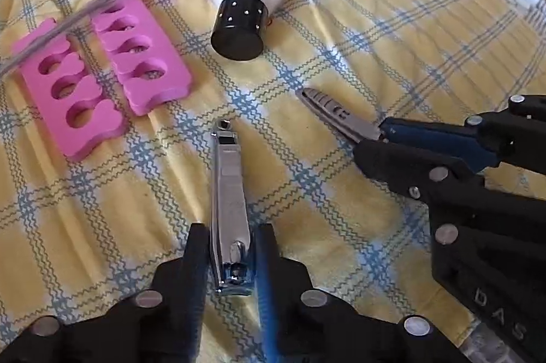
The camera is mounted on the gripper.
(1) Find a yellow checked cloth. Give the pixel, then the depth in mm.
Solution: column 341, row 28, 187 millimeters
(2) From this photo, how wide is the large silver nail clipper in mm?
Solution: ~13 millimeters.
